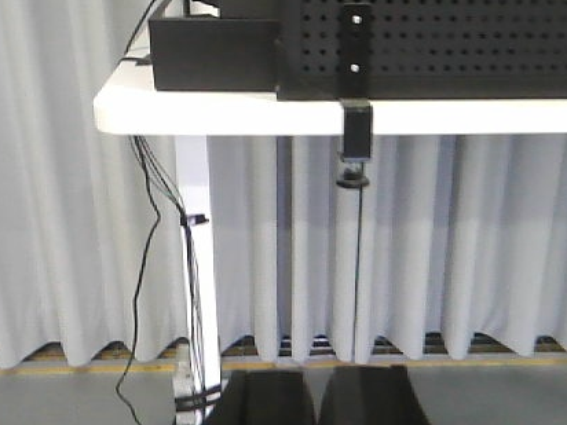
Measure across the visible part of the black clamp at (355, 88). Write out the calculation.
Real size ≈ 18.4 cm
Edge pixels: (354, 189), (356, 3)
Apparent size = sqrt((356 - 354)^2 + (189 - 3)^2) = 186 px
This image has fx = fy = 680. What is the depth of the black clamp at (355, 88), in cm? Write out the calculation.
Distance = focal length * real size / apparent size = 680 * 18.4 / 186 = 67.3 cm
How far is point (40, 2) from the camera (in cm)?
130.8
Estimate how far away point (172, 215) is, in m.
1.512
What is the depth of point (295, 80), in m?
0.682
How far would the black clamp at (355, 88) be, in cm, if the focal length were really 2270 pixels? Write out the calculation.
Distance = focal length * real size / apparent size = 2270 * 18.4 / 186 = 224.6 cm
